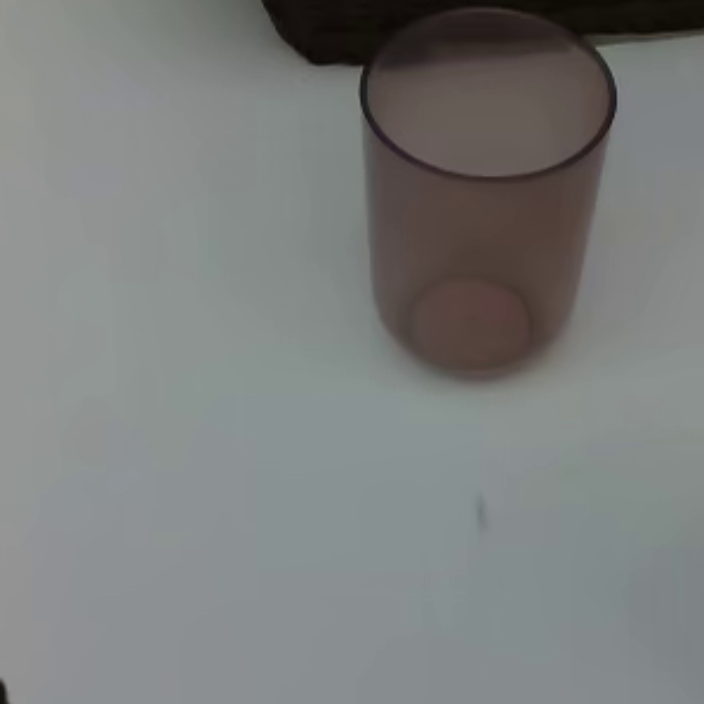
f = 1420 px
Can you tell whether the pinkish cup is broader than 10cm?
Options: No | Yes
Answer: No
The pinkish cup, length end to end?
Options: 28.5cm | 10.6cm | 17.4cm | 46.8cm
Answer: 10.6cm
